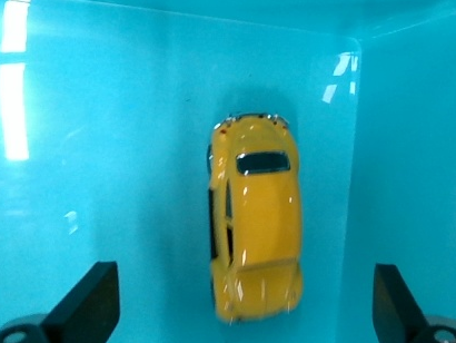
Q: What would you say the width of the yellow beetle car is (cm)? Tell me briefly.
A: My estimate is 4.0 cm.
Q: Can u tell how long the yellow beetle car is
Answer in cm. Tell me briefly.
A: It's 8.7 cm long.
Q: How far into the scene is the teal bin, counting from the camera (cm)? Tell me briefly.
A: Estimated at 19.1 cm.
